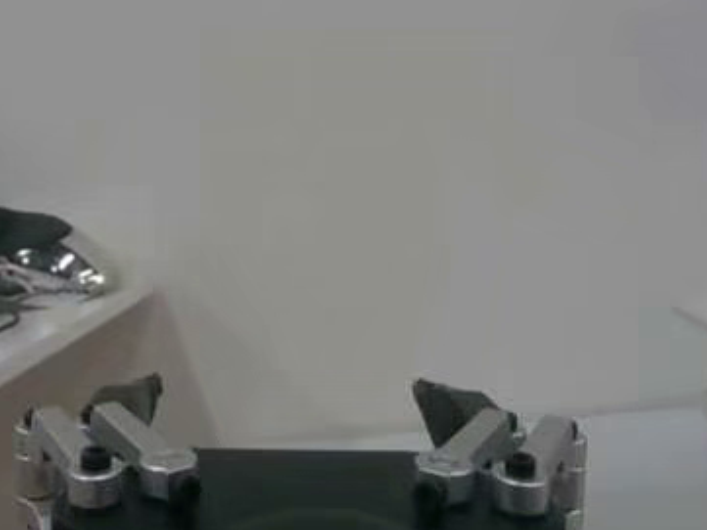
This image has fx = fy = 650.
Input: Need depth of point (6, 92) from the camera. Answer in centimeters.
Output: 73.3 cm
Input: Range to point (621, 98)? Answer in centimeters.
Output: 66.7 cm
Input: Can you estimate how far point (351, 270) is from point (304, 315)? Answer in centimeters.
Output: 7.4 cm
